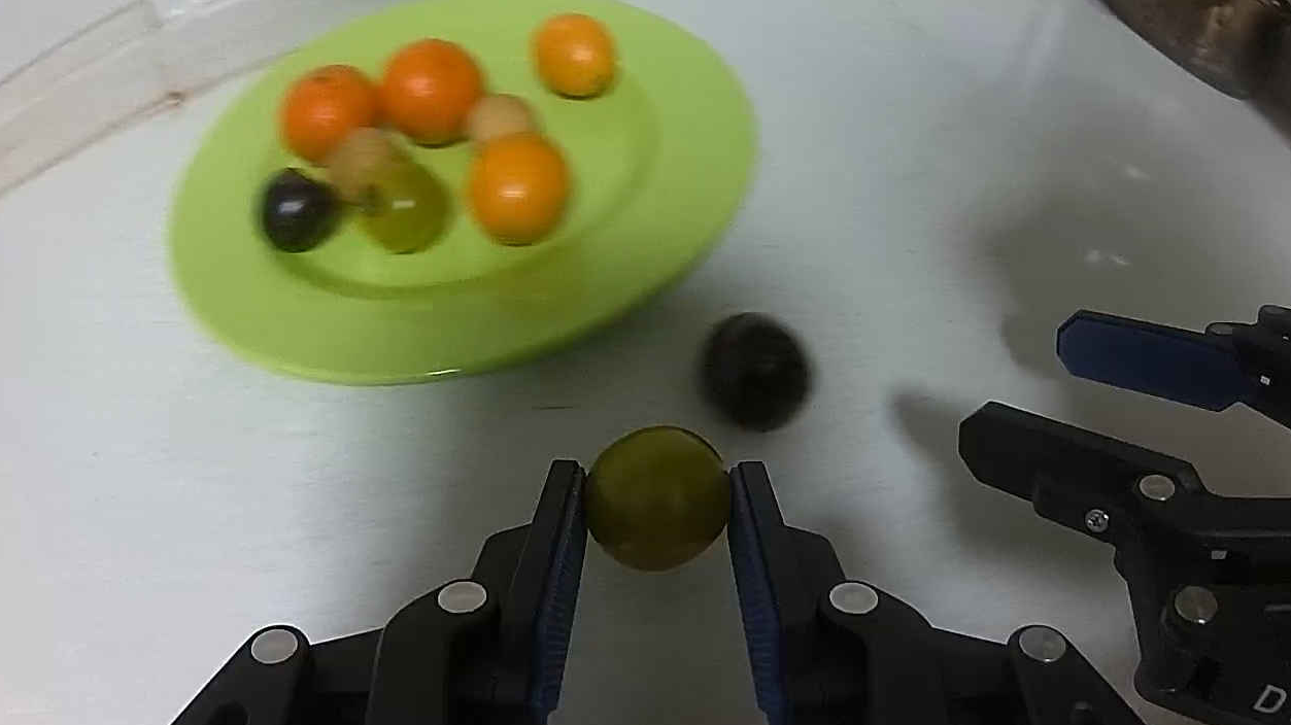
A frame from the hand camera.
Q1. I'm wondering how far the dark plum at pixel (754, 371) is from the green plate at pixel (665, 280).
A1. Somewhere around 1.4 inches.

Q2. Tell me how far it is between the white countertop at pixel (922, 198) and the olive-green plum at pixel (656, 496).
A2. I get 6.7 inches.

Q3. closer one? the olive-green plum at pixel (656, 496) / the dark plum at pixel (754, 371)
A3. Closer: the olive-green plum

Q4. Jaw opening for the dark plum at pixel (754, 371)?
A4. That'd be about 1.1 inches.

